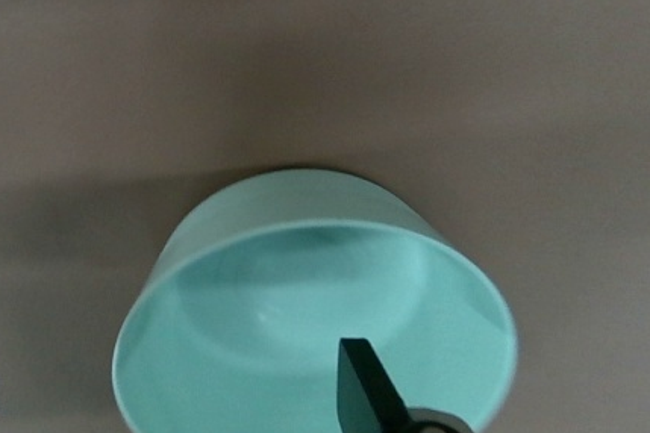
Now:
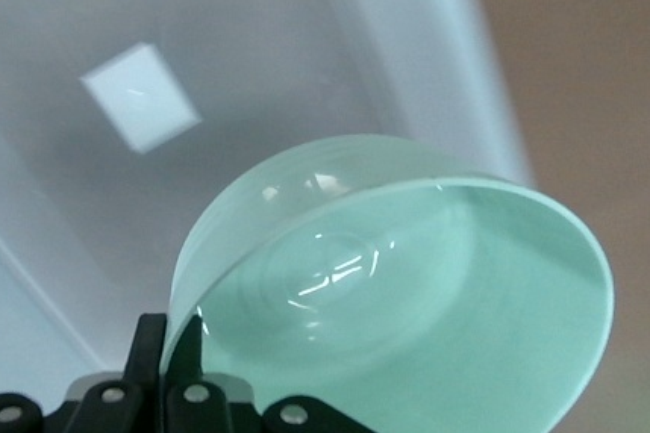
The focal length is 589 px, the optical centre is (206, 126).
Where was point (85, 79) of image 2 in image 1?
out of view
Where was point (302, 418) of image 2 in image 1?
on the gripper
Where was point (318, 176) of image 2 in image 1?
moved
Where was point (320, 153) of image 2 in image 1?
moved
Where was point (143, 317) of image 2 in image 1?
on the gripper
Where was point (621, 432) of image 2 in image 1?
out of view
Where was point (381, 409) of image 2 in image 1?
out of view
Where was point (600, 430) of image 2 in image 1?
out of view
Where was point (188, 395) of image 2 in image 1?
on the gripper
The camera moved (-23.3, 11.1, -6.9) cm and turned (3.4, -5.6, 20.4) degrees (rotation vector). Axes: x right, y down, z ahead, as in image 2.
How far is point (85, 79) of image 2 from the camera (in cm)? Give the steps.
Match in image 1: out of view, so can't triangulate
Estimated depth ≈ 26.7 cm
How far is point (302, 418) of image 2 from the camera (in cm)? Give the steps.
Match in image 1: it moves with the camera, so can't triangulate
Estimated depth ≈ 10.7 cm
